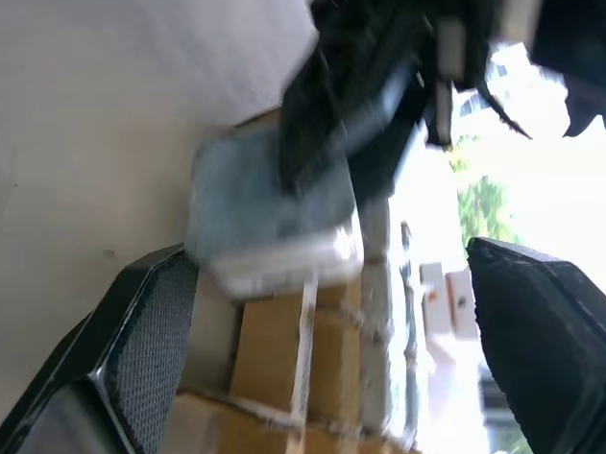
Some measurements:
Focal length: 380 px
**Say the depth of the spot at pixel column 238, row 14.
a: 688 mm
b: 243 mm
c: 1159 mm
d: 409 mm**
b

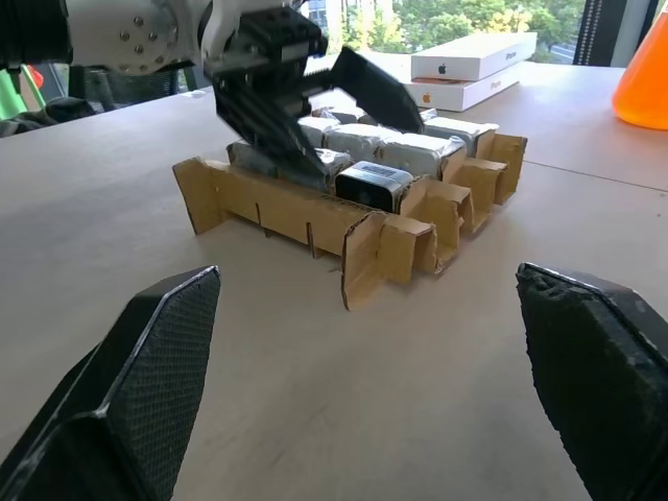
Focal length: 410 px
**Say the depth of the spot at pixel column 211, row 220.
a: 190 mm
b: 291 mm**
b

